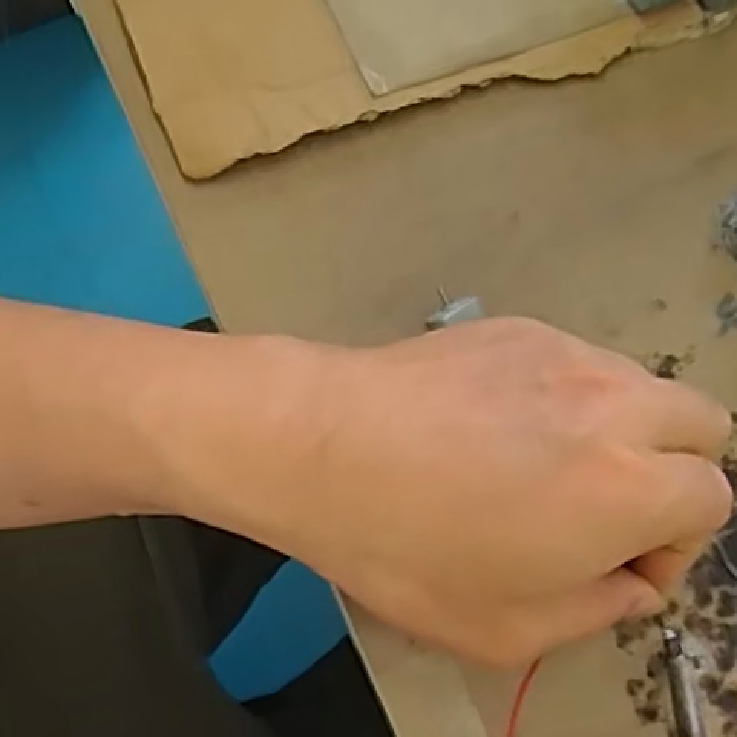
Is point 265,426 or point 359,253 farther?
point 359,253

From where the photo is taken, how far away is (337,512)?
22.2cm

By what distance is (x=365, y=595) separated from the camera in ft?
0.76

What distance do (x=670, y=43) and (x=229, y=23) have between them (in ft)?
0.55

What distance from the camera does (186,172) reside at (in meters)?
0.32

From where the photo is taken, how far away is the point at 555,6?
34.1 cm

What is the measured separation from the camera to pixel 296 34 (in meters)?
0.33

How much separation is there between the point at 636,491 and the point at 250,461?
0.311 ft

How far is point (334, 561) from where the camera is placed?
0.748ft

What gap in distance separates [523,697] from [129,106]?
249 millimetres

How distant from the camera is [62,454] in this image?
0.778 ft

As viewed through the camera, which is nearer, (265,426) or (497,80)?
(265,426)

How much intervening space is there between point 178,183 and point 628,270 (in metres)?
0.16

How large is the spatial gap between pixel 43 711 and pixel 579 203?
318mm

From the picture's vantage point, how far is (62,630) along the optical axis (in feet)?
1.36

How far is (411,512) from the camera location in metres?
0.22

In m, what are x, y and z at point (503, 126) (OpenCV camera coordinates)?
(0.049, -0.089, 0.331)

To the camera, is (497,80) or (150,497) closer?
(150,497)

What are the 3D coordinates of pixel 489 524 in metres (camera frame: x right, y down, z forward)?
(0.030, 0.038, 0.218)

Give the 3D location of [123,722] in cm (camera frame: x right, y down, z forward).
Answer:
(-11.8, 17.1, 41.6)

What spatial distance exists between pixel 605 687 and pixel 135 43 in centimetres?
27.7
